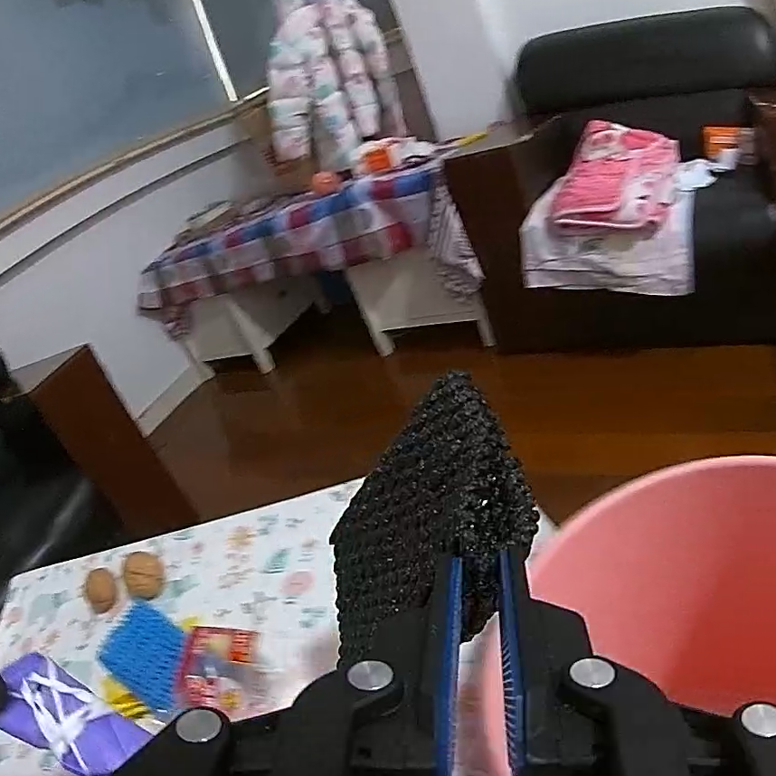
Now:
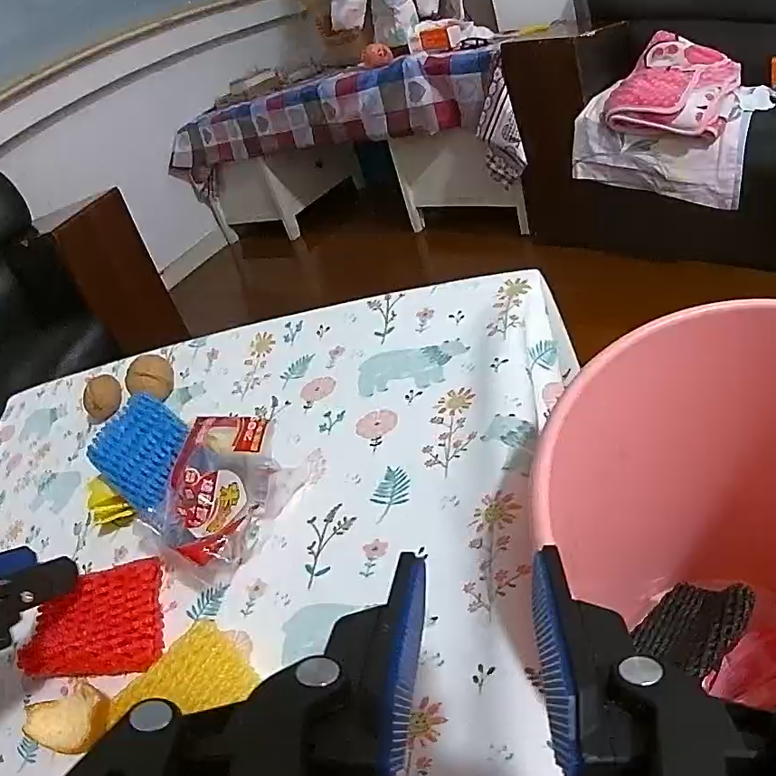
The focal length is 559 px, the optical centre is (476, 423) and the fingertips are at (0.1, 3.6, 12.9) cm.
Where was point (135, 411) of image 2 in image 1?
[135, 619]
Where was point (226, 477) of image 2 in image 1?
[226, 684]
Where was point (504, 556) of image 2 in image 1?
[472, 744]
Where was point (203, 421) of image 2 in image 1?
[197, 630]
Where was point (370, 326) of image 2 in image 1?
[337, 517]
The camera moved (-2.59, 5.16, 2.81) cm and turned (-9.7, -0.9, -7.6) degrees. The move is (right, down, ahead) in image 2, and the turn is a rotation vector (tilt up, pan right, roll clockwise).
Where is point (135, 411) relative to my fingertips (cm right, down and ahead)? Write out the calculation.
Match in image 1: (135, 619)
Lens distortion: too large to triangulate
Estimated depth ≈ 28.5 cm
Right of the camera ≈ -20.1 cm
Down from the camera ≈ -0.7 cm
Offset = (right, down, depth) − fingertips = (-20.1, -0.7, 28.5) − (0.1, 3.6, 12.9) = (-20.2, -4.3, 15.6) cm
If I closed now, would that point be between the fingertips? no
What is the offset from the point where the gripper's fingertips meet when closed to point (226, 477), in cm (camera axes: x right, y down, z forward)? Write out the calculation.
Match in image 1: (226, 684)
Lens distortion: too large to triangulate
Estimated depth ≈ 25.6 cm
Right of the camera ≈ -12.3 cm
Down from the camera ≈ 2.7 cm
Offset = (right, down, depth) − fingertips = (-12.3, 2.7, 25.6) − (0.1, 3.6, 12.9) = (-12.4, -0.9, 12.7) cm
If I closed now, would that point be between the fingertips? no
